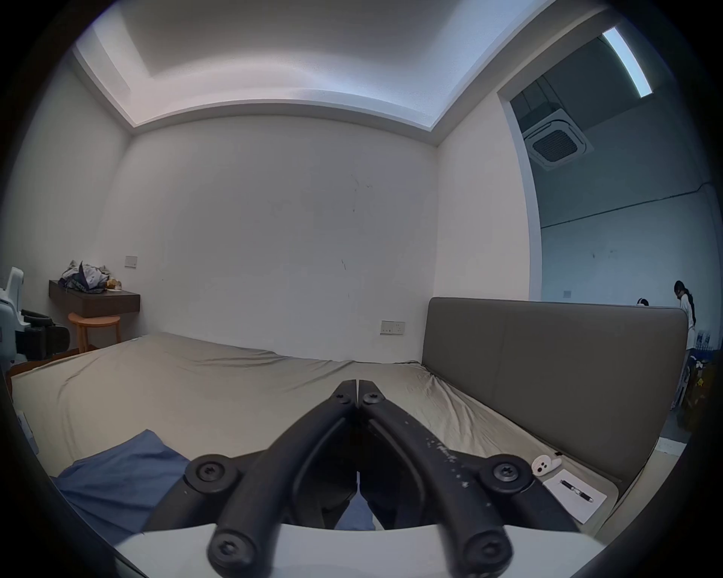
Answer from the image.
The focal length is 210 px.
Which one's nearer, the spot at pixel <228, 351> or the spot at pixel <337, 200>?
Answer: the spot at pixel <228, 351>
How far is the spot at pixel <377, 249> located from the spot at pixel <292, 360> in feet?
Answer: 3.1ft
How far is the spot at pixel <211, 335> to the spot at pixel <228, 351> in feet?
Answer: 0.8ft
